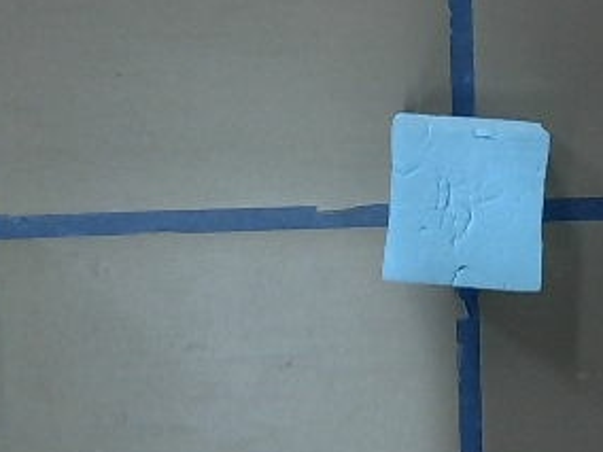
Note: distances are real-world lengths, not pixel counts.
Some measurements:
The spot at pixel [175, 11] and the spot at pixel [5, 264] sit about 13.2 cm from each other.
The spot at pixel [175, 11] appears at a camera distance of 42.1 cm.
The vector from the spot at pixel [83, 130] to the spot at pixel [54, 7] has a length of 5.3 cm.
The camera is separated from the spot at pixel [60, 357] by 45.5 cm.
The range from the camera to the spot at pixel [83, 130] is 43.5 cm.
The Euclidean distance from the spot at pixel [26, 283] to the spot at pixel [156, 226] measures 6.2 cm.
From the viewpoint of this photo, the spot at pixel [5, 264] is 45.1 cm away.
